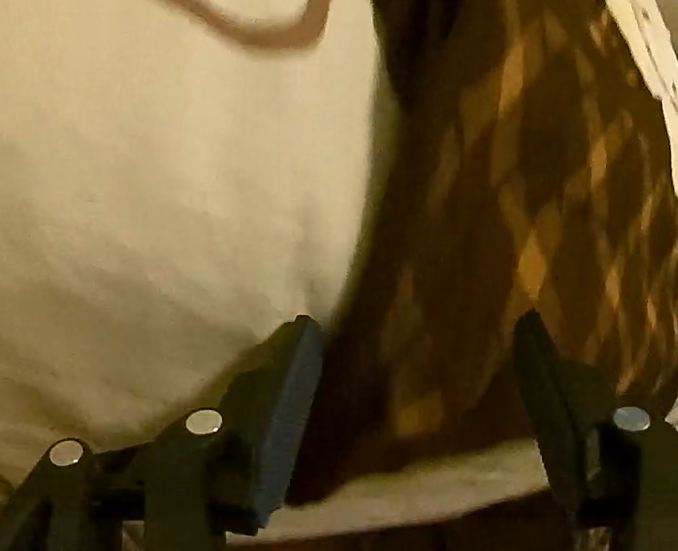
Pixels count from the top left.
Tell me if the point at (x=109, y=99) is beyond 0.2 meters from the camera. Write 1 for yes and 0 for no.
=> 0
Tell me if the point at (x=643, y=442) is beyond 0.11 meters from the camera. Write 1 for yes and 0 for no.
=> 0
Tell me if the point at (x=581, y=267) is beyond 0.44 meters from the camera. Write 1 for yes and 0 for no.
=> 0
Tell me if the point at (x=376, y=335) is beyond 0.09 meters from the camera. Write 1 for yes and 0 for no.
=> 1
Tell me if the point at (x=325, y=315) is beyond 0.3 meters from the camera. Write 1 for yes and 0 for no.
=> 0
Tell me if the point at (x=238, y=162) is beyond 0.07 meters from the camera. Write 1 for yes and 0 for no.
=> 1
